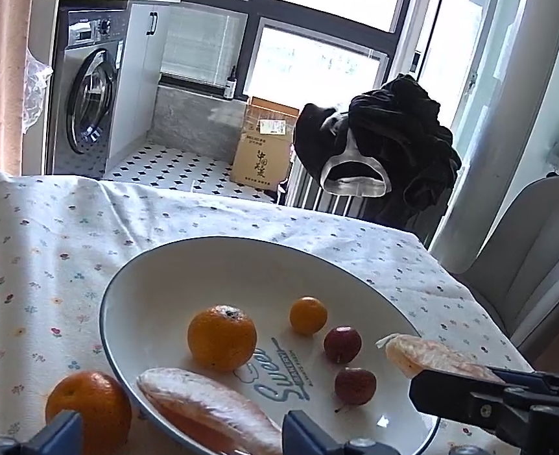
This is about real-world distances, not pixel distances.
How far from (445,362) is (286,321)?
0.520ft

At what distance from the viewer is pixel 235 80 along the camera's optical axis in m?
2.748

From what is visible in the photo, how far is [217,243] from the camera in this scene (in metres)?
0.340

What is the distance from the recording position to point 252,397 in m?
0.263

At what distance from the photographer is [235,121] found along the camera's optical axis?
279.3 centimetres

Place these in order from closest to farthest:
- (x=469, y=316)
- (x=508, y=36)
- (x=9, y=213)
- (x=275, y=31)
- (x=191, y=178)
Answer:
1. (x=9, y=213)
2. (x=469, y=316)
3. (x=508, y=36)
4. (x=191, y=178)
5. (x=275, y=31)

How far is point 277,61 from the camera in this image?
2.759 meters

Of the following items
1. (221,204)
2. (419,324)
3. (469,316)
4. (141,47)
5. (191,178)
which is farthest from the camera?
(191,178)

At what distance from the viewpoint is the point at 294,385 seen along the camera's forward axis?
0.929 feet

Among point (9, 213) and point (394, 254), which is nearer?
point (9, 213)

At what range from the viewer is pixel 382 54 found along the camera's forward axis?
2638 mm

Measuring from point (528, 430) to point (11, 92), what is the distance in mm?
1295

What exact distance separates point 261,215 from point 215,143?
242.5 cm

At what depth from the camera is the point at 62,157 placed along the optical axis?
164.1 centimetres

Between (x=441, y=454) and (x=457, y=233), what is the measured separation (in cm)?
115.5

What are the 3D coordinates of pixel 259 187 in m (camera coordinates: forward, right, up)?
(2.540, -0.101, 0.212)

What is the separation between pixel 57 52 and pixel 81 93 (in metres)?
0.237

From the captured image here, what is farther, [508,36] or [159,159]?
[159,159]

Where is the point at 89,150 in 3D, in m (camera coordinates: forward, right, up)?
(1.859, -0.761, 0.335)

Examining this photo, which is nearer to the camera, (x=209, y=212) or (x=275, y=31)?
(x=209, y=212)

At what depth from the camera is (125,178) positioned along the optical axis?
7.409 ft

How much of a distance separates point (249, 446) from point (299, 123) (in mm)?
1122

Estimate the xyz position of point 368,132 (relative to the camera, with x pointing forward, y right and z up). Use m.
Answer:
(1.216, 0.232, 0.247)
